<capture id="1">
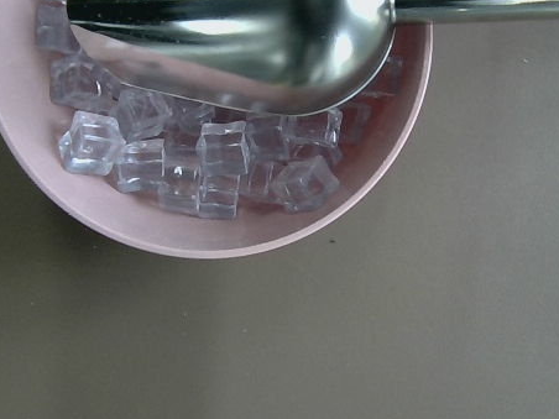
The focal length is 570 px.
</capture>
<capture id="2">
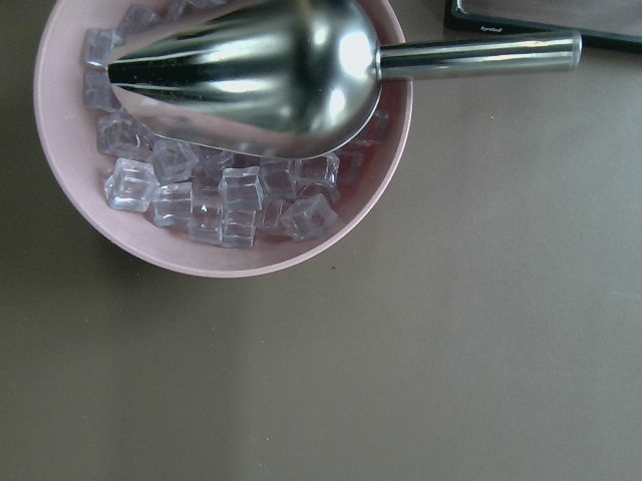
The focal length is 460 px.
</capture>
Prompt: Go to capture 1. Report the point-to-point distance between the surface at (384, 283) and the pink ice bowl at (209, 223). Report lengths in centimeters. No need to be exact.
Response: Approximately 12 centimetres

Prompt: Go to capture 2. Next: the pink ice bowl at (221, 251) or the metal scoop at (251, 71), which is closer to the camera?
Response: The metal scoop

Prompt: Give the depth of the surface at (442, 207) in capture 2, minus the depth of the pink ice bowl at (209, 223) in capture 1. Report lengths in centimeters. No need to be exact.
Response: 5 centimetres

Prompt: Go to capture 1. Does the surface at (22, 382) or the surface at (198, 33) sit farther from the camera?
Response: The surface at (22, 382)

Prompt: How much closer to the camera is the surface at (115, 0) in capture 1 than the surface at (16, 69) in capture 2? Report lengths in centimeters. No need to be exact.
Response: 8 centimetres

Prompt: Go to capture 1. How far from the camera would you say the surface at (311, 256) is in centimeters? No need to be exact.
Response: Approximately 35 centimetres

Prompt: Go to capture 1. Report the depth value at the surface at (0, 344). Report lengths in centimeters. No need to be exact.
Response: Approximately 35 centimetres

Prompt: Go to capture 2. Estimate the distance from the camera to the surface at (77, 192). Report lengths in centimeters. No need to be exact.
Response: Approximately 25 centimetres

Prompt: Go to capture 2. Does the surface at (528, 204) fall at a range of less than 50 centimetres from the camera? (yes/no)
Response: Yes

